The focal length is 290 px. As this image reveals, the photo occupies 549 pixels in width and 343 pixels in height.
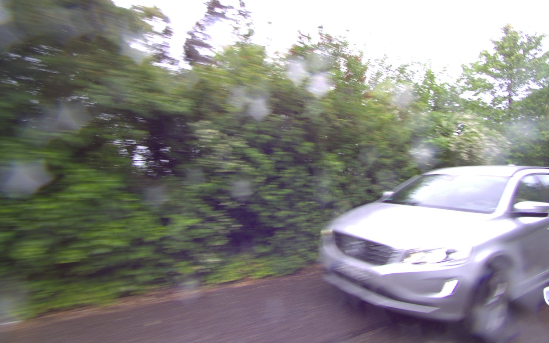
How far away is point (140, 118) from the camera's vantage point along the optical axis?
11.8 ft

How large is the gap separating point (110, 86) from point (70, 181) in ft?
3.85

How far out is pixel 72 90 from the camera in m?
3.27

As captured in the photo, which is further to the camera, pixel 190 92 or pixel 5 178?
pixel 190 92

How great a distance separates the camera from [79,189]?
3.41m

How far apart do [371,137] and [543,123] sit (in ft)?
23.3

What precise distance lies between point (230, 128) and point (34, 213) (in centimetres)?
251

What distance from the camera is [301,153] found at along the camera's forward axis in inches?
187

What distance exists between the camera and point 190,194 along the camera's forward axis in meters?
4.22

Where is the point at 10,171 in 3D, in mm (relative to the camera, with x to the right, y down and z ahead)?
(-2668, -3, 2965)

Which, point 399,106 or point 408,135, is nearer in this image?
point 408,135

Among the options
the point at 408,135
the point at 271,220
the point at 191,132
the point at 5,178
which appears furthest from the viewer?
the point at 408,135

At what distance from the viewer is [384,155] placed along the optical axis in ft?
19.7

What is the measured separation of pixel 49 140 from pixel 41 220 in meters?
0.86

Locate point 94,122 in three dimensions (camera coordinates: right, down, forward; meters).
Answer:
(-2.09, -0.55, 3.41)

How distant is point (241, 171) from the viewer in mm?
4410

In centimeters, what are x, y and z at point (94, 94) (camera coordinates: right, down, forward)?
(-205, -84, 335)

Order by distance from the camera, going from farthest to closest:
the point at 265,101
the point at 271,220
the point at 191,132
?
the point at 265,101, the point at 271,220, the point at 191,132

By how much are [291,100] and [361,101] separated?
1.76 m

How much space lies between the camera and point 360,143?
5578 millimetres

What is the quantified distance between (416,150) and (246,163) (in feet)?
13.0

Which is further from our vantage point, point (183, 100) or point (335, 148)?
point (335, 148)

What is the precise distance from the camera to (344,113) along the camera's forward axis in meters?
5.07
